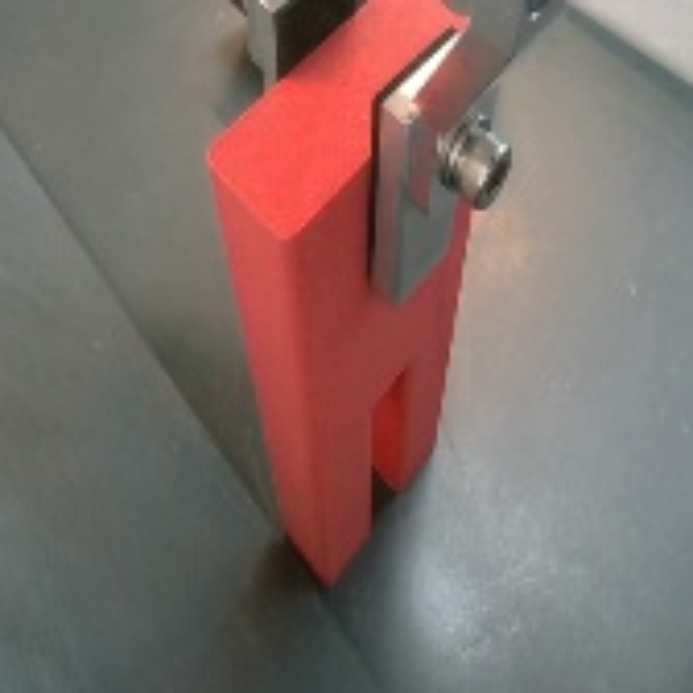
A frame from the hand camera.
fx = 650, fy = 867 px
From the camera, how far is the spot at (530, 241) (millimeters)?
303 mm.
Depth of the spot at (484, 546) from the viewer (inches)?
9.6 in.
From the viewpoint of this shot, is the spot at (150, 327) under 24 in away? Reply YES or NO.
YES.
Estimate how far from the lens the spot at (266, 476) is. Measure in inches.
10.1 in.
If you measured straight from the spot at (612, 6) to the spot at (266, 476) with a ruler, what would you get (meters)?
0.207 m.
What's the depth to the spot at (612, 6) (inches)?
2.8 in.
